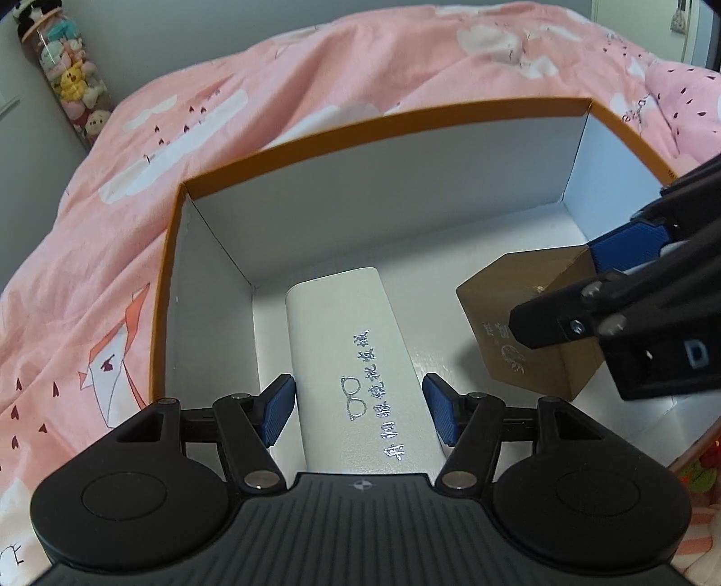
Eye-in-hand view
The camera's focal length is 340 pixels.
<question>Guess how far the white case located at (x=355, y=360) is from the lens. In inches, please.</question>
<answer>5.7 in</answer>
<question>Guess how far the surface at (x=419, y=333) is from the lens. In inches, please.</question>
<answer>9.0 in</answer>
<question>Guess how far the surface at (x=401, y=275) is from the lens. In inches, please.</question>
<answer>10.0 in</answer>
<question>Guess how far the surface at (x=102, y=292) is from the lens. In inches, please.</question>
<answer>9.5 in</answer>
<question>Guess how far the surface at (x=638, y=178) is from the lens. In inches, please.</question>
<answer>6.3 in</answer>
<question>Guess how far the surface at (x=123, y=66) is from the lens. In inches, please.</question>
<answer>42.0 in</answer>
